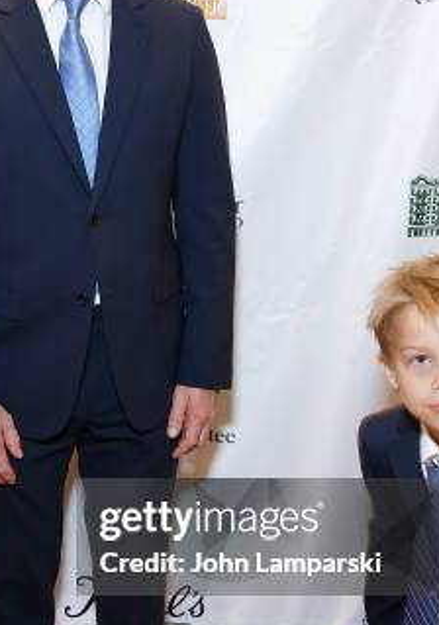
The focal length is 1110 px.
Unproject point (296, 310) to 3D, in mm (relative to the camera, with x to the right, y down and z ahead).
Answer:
(163, -4, 2362)

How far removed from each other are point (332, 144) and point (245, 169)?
18 centimetres

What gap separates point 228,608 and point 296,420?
18.7 inches

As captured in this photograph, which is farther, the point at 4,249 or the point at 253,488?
the point at 253,488

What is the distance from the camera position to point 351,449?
244 centimetres

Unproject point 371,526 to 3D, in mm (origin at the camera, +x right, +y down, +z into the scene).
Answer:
(238, 335, 1754)

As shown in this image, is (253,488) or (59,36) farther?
(253,488)

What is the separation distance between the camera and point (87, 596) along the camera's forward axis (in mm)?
2488

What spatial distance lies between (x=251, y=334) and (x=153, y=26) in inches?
31.0

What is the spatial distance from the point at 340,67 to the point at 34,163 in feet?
2.59

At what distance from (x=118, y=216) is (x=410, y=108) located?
0.79 metres

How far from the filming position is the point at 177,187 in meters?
1.86

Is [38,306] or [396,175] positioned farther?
[396,175]

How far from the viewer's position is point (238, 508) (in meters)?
2.47

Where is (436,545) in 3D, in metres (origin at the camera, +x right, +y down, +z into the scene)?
(0.32, 0.34, 1.64)

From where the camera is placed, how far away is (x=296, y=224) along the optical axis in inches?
91.2

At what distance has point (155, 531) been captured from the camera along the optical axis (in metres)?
2.00

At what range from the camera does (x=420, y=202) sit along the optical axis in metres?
2.31

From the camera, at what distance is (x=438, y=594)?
1639 mm

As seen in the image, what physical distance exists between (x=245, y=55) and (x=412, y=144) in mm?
381

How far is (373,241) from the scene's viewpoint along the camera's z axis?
233 cm
